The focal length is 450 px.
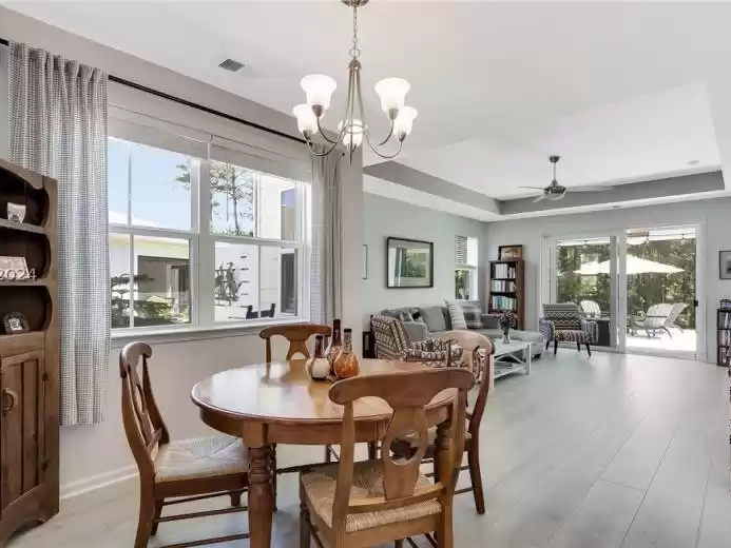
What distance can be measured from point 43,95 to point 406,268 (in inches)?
204

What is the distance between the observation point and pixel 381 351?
17.2 feet

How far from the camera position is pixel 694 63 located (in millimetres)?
2555

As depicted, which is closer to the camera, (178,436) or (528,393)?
(178,436)

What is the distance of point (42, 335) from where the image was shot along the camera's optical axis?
6.95ft

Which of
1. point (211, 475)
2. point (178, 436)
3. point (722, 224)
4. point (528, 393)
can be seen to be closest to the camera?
point (211, 475)

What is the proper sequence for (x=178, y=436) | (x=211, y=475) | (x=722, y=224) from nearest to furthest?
1. (x=211, y=475)
2. (x=178, y=436)
3. (x=722, y=224)

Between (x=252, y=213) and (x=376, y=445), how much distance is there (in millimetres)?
2029

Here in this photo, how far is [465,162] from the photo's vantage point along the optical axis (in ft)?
18.4

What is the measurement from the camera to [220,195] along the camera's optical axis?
10.8ft

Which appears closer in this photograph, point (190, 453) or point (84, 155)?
point (190, 453)

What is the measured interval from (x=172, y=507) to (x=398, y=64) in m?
2.80

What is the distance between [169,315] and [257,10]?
6.40ft

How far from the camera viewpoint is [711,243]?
21.4 feet

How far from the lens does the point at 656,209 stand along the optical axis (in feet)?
23.2

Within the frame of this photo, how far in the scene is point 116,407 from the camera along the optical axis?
103 inches

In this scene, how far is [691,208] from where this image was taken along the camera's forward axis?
22.0 ft

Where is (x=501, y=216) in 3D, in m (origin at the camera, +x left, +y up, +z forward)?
(-2.48, 1.05, 8.10)

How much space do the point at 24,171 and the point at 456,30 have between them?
86.2 inches

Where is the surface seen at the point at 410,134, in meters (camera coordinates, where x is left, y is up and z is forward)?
(-0.39, 1.21, 3.86)

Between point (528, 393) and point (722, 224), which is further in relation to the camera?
point (722, 224)

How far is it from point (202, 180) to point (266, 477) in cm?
218

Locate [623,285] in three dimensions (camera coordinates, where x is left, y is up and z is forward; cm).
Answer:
(-426, -18, 732)
